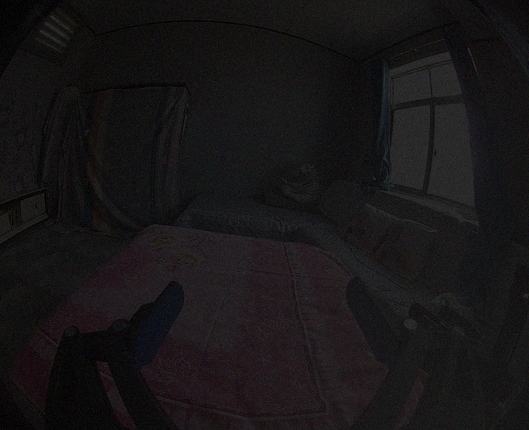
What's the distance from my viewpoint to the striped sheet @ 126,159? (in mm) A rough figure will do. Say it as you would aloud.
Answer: One thousand six hundred seventy-eight millimetres
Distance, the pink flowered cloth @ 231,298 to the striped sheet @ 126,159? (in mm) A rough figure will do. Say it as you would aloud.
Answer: Two thousand forty-two millimetres
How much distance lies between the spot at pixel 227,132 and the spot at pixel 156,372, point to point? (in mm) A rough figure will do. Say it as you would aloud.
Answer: Two thousand five hundred thirty-one millimetres
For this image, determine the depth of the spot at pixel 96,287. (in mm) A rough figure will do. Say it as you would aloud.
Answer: Three hundred twenty millimetres
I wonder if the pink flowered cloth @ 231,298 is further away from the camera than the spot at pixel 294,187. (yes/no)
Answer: No
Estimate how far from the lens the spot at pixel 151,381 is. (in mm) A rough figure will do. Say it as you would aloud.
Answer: One hundred eighty-three millimetres
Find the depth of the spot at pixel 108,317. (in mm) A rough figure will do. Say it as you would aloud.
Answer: Two hundred sixty-two millimetres
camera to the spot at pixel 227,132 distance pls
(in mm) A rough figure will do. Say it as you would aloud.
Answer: Two thousand three hundred fifteen millimetres
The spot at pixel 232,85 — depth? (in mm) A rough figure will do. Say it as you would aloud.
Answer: Two thousand one hundred twenty-nine millimetres
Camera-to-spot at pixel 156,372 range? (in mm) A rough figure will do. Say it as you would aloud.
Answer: Two hundred two millimetres
